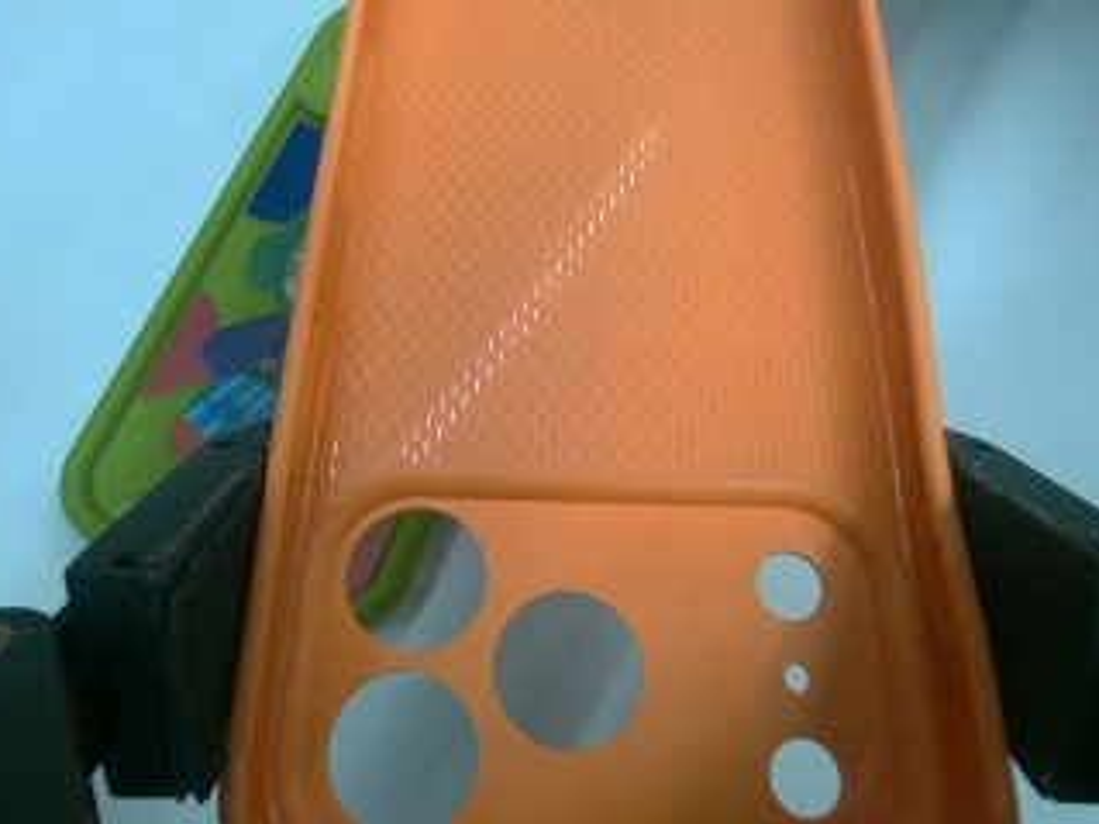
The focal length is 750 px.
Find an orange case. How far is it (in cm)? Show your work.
Location: (608, 356)
Endpoints: (282, 413), (940, 410)
Span in the image = sqrt((940 - 282)**2 + (413 - 410)**2) = 658 px
Physical span ~ 7.1 cm
Depth = focal length * physical span / span in the image = 750 * 7.1 / 658 = 8.1 cm
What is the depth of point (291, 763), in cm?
7.2
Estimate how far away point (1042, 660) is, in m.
0.07
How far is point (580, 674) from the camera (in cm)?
15.4
